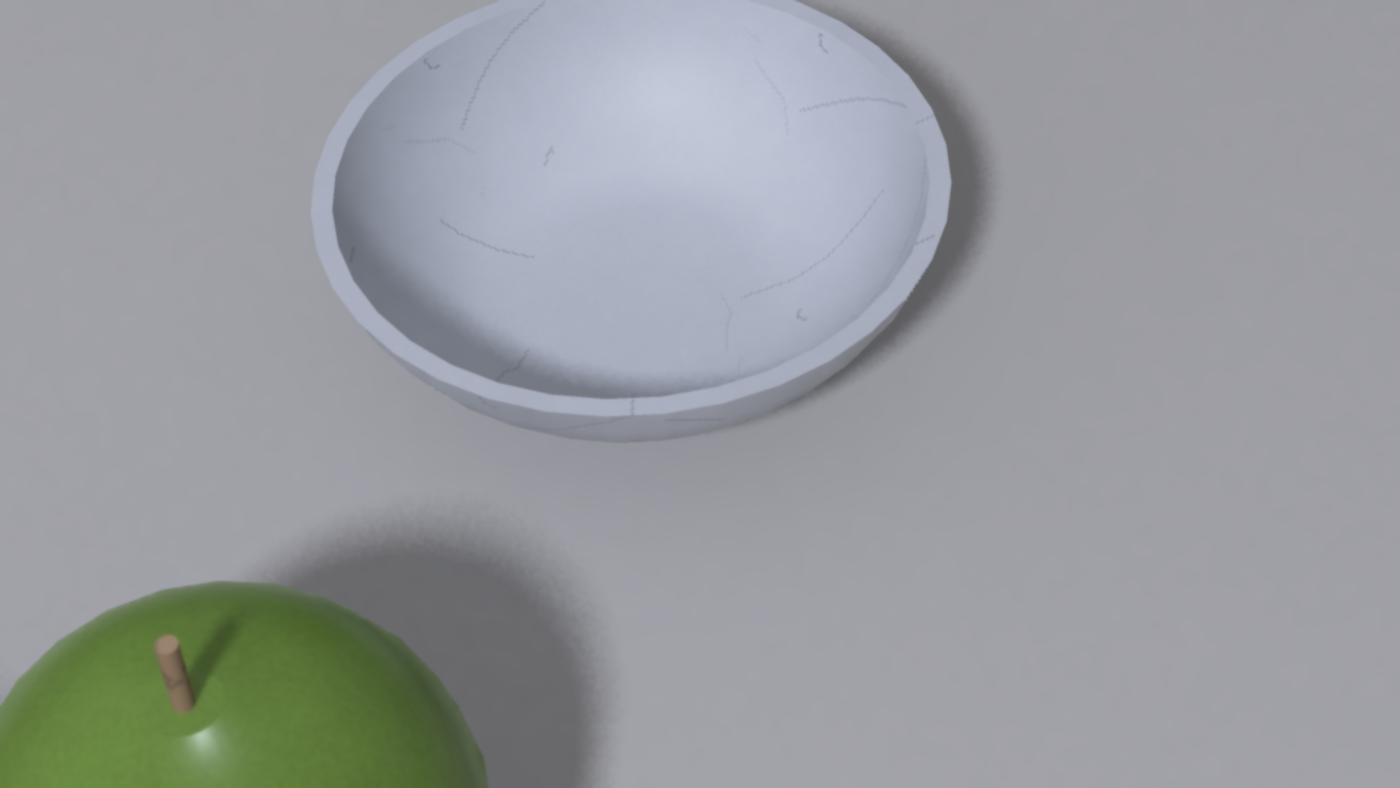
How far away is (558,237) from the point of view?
15.67 inches

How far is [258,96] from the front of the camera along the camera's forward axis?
42.8 cm

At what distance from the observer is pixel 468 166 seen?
1.313ft

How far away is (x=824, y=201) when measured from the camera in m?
0.40

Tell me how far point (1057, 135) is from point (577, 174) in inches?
2.96

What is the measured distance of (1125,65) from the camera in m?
0.43

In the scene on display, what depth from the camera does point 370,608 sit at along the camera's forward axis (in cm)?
35.7

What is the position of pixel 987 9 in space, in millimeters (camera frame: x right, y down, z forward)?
(47, -63, 436)

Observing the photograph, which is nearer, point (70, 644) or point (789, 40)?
point (70, 644)

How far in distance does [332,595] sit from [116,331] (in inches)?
2.45

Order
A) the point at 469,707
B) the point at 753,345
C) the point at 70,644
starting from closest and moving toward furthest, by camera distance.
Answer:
the point at 70,644
the point at 469,707
the point at 753,345

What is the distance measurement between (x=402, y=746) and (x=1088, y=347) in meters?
0.14

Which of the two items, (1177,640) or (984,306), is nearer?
(1177,640)

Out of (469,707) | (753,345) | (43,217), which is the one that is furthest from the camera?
(43,217)

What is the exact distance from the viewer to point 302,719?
11.00 inches

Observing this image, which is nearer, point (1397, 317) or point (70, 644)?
point (70, 644)

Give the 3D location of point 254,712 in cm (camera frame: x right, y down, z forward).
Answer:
(-4.7, 3.3, 27.9)

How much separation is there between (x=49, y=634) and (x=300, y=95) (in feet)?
0.36

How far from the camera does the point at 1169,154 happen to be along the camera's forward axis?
1.349 ft

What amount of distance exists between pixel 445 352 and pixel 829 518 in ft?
0.19

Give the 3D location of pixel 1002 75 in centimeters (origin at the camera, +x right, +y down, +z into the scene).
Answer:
(4.8, -5.1, 42.5)

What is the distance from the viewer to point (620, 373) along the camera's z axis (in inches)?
14.92
